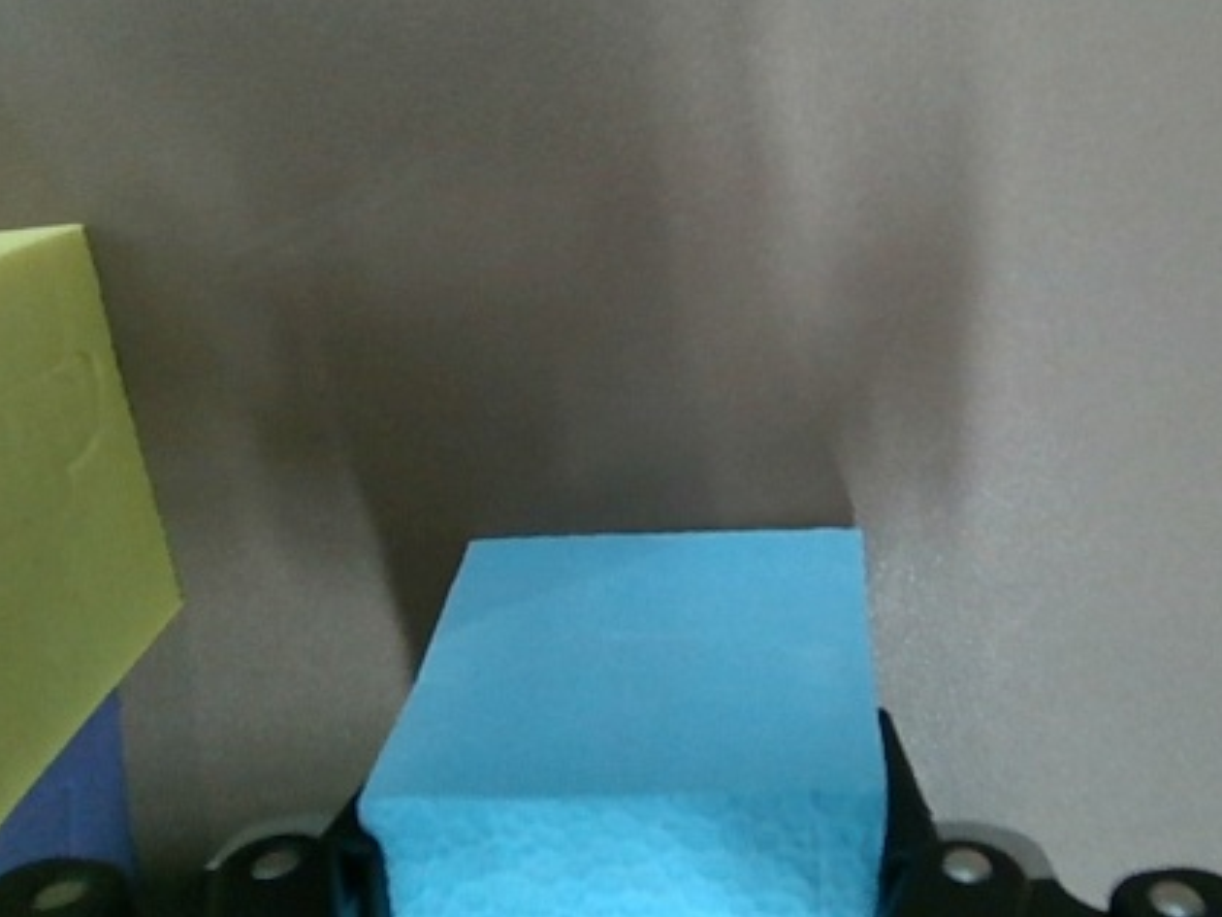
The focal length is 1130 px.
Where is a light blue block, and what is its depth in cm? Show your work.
Position in the image: (621, 807)
Opposite edges: (365, 796), (883, 796)
Size in pixels = 883 − 365 = 518 px
Actual size ≈ 5.7 cm
Depth = focal length × actual size / size in pixels = 1130 × 5.7 / 518 = 12.4 cm
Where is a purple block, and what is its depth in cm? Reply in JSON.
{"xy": [71, 816], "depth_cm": 16.2}
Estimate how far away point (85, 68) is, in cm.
14.8
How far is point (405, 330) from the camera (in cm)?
15.9
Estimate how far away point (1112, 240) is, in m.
0.16
